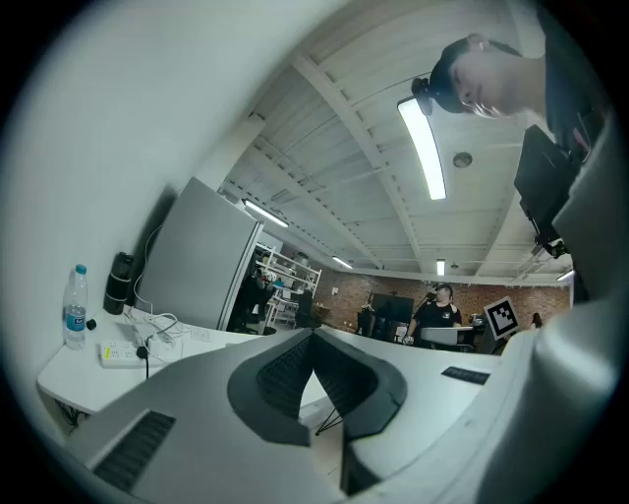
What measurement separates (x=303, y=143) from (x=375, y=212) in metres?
1.819

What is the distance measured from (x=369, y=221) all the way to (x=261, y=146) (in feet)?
8.402

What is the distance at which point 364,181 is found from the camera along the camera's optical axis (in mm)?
2152

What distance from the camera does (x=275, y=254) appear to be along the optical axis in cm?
397.3

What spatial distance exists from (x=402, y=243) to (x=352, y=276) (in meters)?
2.251

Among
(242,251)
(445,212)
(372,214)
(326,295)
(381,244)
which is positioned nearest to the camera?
(242,251)

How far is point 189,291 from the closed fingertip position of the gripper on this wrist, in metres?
0.918

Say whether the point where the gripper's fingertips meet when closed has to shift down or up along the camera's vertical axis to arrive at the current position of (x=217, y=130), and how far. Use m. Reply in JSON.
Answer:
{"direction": "up", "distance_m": 0.994}

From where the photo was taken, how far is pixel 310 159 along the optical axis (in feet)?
6.826

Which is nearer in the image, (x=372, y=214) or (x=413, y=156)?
(x=413, y=156)

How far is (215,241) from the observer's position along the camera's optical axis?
783 millimetres

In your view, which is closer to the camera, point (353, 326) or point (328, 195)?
point (328, 195)

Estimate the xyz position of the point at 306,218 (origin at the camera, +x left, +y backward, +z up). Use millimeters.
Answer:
(219, -3820, 890)

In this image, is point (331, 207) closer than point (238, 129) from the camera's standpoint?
No

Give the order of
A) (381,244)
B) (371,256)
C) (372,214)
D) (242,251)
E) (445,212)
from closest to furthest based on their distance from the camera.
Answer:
(242,251)
(445,212)
(372,214)
(381,244)
(371,256)

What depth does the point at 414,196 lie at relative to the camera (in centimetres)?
203.2

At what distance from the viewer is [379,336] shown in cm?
403.3

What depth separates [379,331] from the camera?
13.382 feet

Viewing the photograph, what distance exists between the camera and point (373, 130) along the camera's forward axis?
4.431 ft

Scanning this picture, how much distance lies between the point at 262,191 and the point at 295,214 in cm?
99.4

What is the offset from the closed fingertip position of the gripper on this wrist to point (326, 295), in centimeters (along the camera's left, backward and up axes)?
(-45.0, -530.1, -158.3)

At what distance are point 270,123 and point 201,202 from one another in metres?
1.723

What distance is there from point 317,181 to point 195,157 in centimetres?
202.4

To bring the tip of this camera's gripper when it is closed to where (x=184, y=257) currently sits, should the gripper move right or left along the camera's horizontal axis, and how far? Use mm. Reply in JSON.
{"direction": "left", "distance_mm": 705}

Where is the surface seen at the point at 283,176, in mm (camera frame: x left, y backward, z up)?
(556, -2474, 1354)

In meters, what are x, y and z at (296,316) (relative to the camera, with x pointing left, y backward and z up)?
(0.445, -3.458, -1.580)

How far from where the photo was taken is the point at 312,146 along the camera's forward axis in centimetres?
183.4
